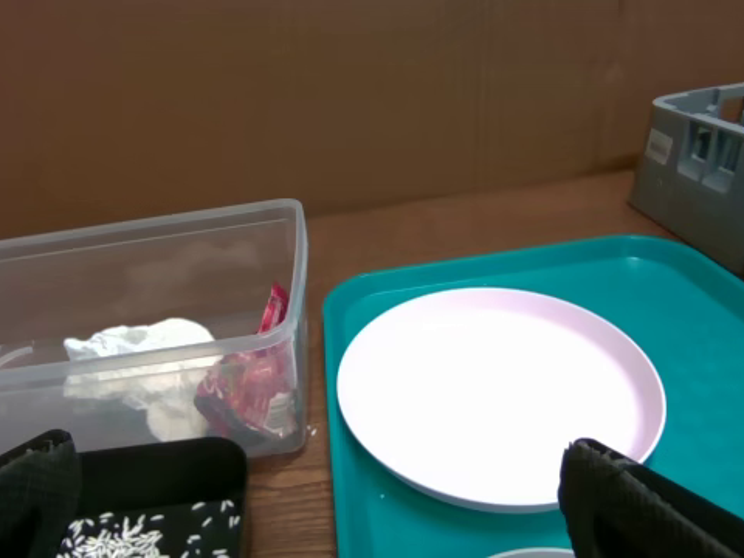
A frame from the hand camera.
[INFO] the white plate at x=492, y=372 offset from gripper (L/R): right: 112 mm
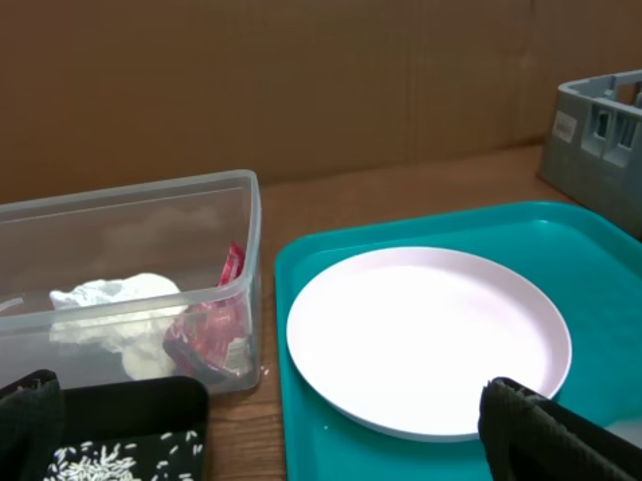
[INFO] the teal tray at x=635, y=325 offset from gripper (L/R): right: 253 mm
